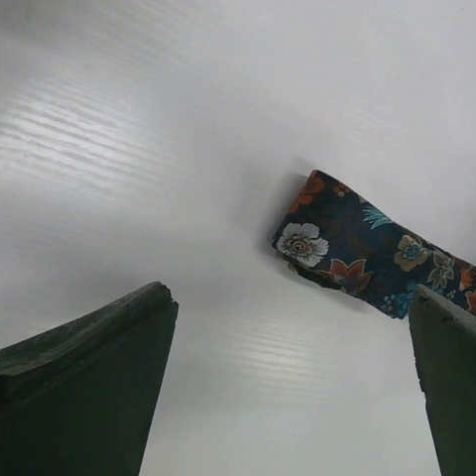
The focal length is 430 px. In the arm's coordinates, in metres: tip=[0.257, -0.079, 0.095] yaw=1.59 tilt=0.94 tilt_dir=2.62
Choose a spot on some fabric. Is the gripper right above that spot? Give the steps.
Fabric: pixel (357, 253)
Where the gripper would land: (197, 257)
Gap right in the picture ≈ 0.067 m
Gap up in the picture ≈ 0.002 m
Picture right, in the arm's axes = (cos(yaw), sin(yaw)) = (cos(1.59), sin(1.59)) = (-0.019, 1.000)
Picture up, in the arm's axes = (-sin(yaw), cos(yaw)) = (-1.000, -0.019)
Move = gap right * picture right + gap up * picture up = 0.067 * (-0.019, 1.000) + 0.002 * (-1.000, -0.019) = (-0.003, 0.067) m
Target = tip + move = (0.257, -0.079) + (-0.003, 0.067) = (0.254, -0.012) m
Distance to move = sqrt((-0.003)^2 + 0.067^2) = 0.067 m
Lined up (within 0.02 m)? 0.067 >= 0.02, so no
